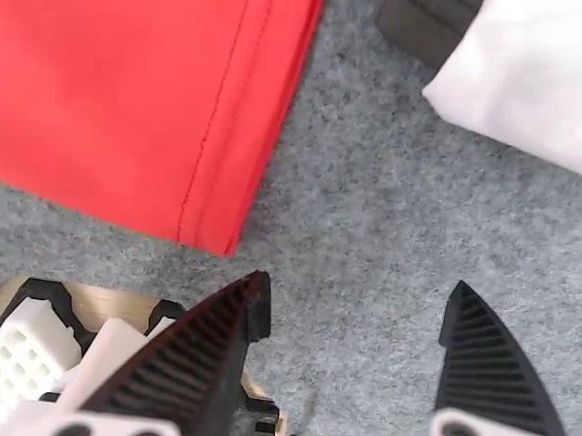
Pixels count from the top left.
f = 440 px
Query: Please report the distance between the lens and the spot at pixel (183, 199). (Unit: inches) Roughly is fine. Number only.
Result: 6
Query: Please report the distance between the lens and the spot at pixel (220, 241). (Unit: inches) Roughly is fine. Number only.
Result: 6
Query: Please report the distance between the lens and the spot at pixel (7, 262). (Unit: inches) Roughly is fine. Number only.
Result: 7
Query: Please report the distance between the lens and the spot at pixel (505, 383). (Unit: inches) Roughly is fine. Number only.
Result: 3
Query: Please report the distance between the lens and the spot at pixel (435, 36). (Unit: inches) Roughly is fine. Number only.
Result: 5
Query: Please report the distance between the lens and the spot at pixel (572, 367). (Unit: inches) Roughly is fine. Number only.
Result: 7
